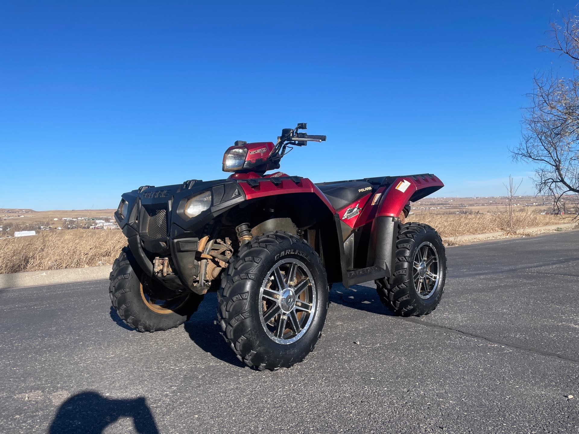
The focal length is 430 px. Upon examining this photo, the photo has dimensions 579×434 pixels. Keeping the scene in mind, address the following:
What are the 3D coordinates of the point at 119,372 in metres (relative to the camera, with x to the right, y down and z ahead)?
(-1.31, 1.20, 3.32)

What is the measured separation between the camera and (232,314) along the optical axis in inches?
119

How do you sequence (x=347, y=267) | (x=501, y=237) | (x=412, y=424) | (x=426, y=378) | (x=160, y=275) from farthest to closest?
(x=501, y=237) → (x=347, y=267) → (x=160, y=275) → (x=426, y=378) → (x=412, y=424)

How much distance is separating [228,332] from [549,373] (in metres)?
2.31

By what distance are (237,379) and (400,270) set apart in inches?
83.7

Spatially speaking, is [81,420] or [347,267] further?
[347,267]

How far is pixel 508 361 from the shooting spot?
331 centimetres

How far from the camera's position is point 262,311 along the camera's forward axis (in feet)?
11.2

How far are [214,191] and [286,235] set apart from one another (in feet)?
2.30

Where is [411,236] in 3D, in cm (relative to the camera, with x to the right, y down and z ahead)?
(132, 21, 466)

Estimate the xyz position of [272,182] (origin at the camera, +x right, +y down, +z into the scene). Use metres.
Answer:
(-0.14, -0.27, 3.42)

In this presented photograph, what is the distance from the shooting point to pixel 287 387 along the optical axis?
2.96 metres

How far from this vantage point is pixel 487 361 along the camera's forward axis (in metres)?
3.32

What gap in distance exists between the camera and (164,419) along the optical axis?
2527mm

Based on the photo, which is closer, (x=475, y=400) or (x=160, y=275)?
(x=475, y=400)

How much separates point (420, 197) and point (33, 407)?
4.49 meters

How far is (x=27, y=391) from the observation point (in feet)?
9.89

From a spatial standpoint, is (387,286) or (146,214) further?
(387,286)

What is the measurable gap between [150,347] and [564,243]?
13473 mm

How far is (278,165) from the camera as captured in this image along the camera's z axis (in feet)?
15.4

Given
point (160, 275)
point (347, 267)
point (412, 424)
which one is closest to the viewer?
point (412, 424)

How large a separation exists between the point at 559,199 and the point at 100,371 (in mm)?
20589

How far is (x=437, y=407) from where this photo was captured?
2.57 meters
